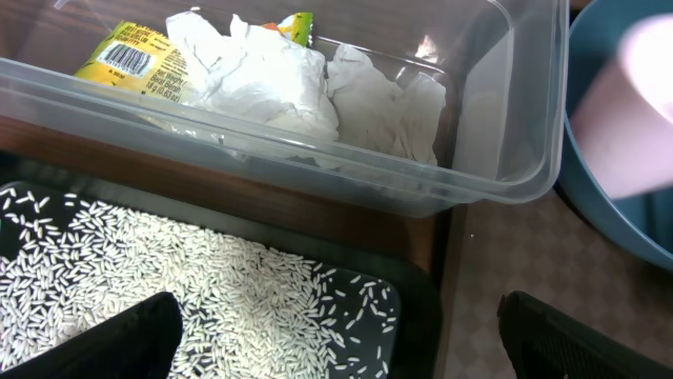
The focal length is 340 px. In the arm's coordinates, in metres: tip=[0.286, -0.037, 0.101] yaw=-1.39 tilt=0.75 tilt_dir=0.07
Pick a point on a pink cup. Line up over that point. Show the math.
Pink cup: pixel (623, 117)
Going straight down, the gripper lands at: (317, 300)
Gap right in the picture ≈ 0.156 m
Gap up in the picture ≈ 0.095 m
Picture right, in the arm's axes = (cos(yaw), sin(yaw)) = (cos(-1.39), sin(-1.39)) = (0.180, -0.984)
Picture up, in the arm's axes = (-sin(yaw), cos(yaw)) = (0.984, 0.180)
Move = gap right × picture right + gap up × picture up = 0.156 × (0.180, -0.984) + 0.095 × (0.984, 0.180) = (0.122, -0.136) m
Target = tip + move = (0.286, -0.037) + (0.122, -0.136) = (0.408, -0.173) m
Distance to move = √(0.122² + (-0.136)²) = 0.183 m
Already lined up (within 0.02 m)? 0.183 ≥ 0.02, so no
